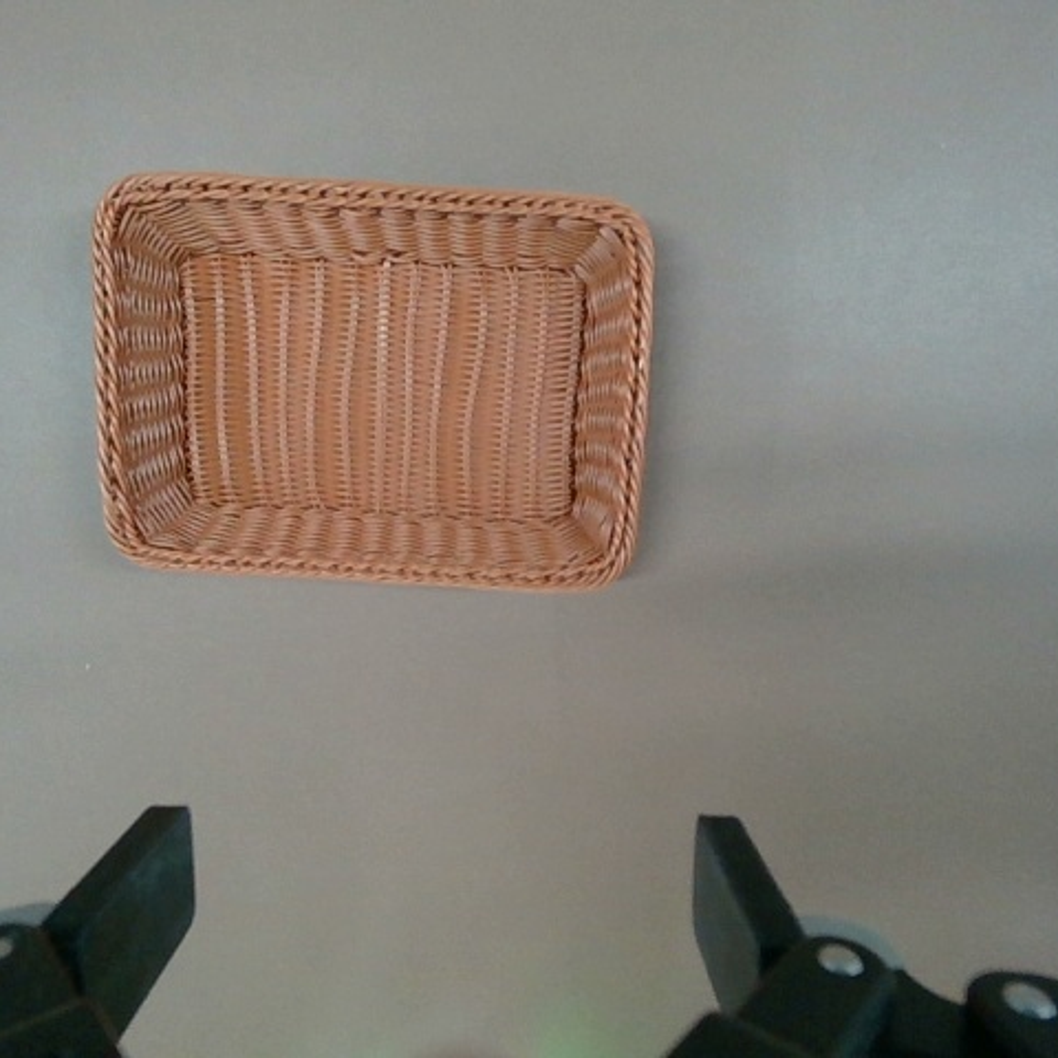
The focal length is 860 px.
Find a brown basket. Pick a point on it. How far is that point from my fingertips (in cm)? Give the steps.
Where the fingertips would meet: at (444, 861), depth ≈ 16.4 cm
Brown basket: at (362, 380), depth ≈ 59.4 cm
Forward = object depth - fingertip depth = 59.4 - 16.4 = 43.0 cm
Right of the fingertips ≈ -8.4 cm
Down from the fingertips ≈ -17.2 cm
Distance = √(forward² + right² + down²) = √(43.0² + (-8.4)² + (-17.2)²) = 47.1 cm
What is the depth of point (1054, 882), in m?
0.66
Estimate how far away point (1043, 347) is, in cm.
59.3
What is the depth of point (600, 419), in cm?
57.1
